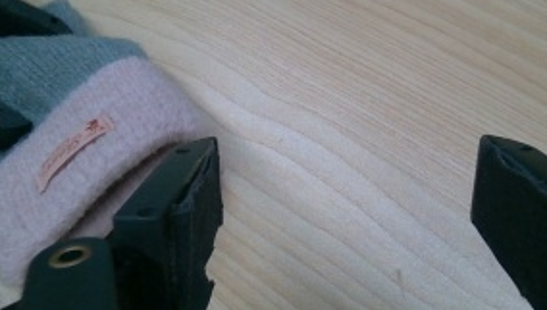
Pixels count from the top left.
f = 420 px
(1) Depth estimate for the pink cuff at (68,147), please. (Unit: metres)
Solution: About 0.160 m.
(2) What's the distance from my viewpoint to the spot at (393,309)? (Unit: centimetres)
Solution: About 14.9 cm.
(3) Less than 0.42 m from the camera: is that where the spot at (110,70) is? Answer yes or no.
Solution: Yes.
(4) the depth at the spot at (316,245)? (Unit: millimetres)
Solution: About 163 mm.
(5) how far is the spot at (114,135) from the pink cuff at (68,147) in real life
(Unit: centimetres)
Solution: About 1.8 cm.
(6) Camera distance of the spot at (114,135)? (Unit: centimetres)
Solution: About 15.8 cm.
